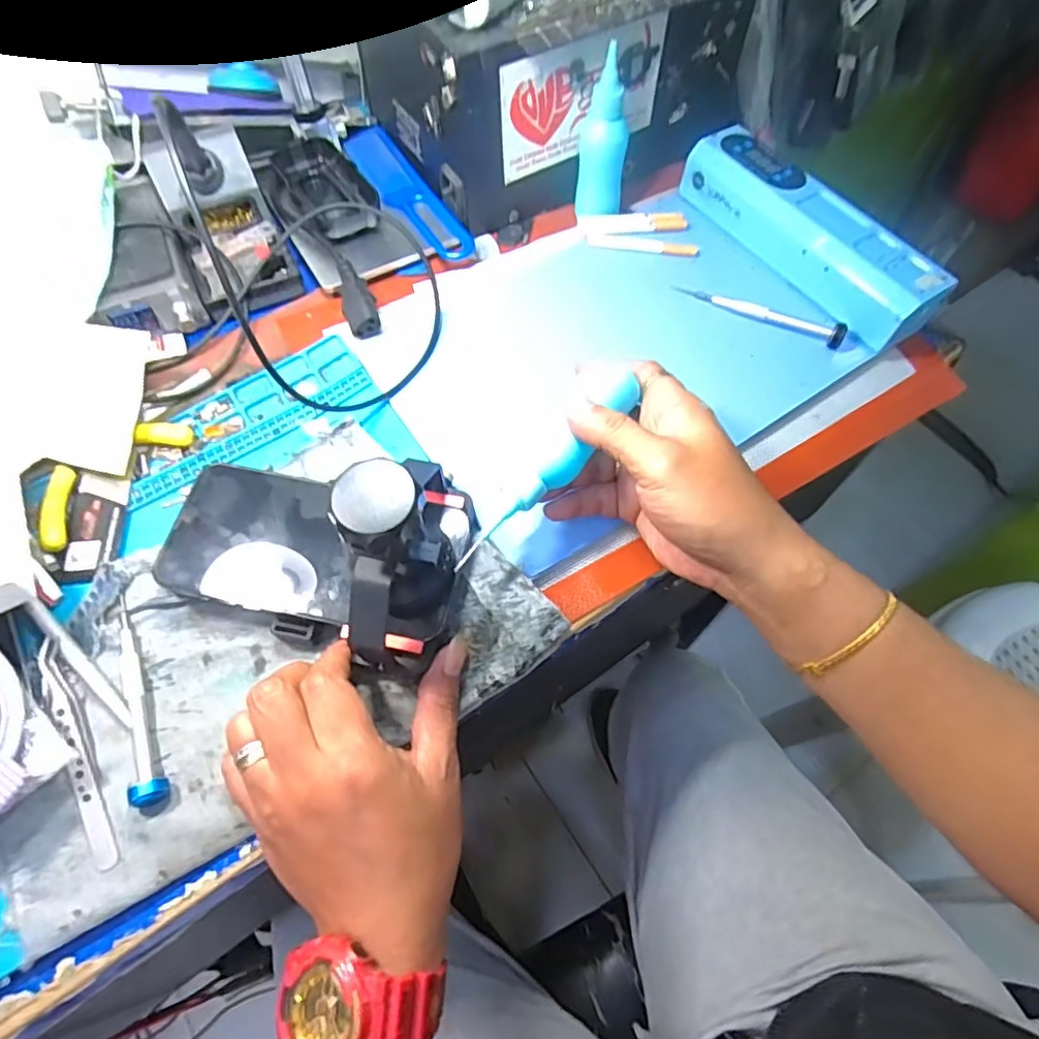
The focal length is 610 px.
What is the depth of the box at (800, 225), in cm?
45.0
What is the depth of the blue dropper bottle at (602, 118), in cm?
44.5
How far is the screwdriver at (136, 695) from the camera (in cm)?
31.9
